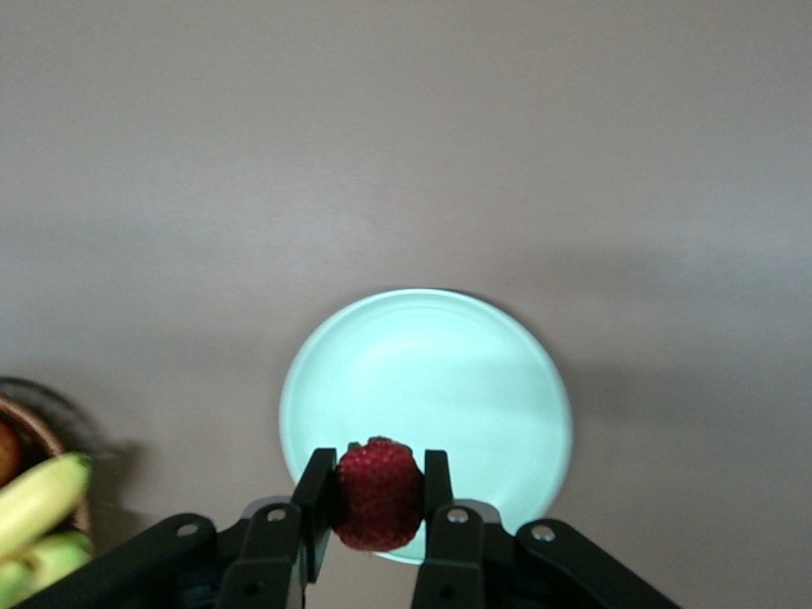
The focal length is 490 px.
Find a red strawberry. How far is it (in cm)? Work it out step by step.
Location: (378, 492)
Edges: (376, 551), (379, 438)
Size in the image = √((379 − 376)² + (551 − 438)²) = 113 px
Real size ≈ 3.2 cm
Depth = focal length × real size ÷ size in the image = 490 × 3.2 ÷ 113 = 13.9 cm
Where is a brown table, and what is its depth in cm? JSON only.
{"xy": [406, 152], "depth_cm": 34.6}
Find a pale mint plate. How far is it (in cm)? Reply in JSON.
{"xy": [432, 382], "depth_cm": 35.7}
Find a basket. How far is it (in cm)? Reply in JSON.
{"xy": [38, 433], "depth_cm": 36.6}
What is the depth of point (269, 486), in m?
0.39
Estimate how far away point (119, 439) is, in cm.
39.7
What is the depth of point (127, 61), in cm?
36.1
